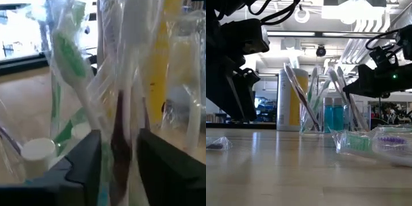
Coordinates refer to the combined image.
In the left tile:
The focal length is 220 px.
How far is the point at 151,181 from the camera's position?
8.4 cm

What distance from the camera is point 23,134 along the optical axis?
12.40 inches

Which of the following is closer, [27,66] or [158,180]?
[158,180]

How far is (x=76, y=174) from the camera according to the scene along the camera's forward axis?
0.062 metres

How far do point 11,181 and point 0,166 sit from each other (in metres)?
0.033

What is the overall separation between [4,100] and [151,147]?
39.1cm

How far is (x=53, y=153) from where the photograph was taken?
0.136 metres

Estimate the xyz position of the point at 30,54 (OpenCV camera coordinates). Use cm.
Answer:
(-22.1, -14.8, 64.9)

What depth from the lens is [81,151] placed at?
0.255 ft

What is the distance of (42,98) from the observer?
42.1 cm

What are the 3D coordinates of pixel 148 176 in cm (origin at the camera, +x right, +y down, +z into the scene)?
(1.8, 3.0, 8.7)

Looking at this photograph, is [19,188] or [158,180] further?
[158,180]

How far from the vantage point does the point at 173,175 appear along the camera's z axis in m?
0.065

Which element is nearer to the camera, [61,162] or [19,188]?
[19,188]

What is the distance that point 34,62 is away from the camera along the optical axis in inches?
22.92
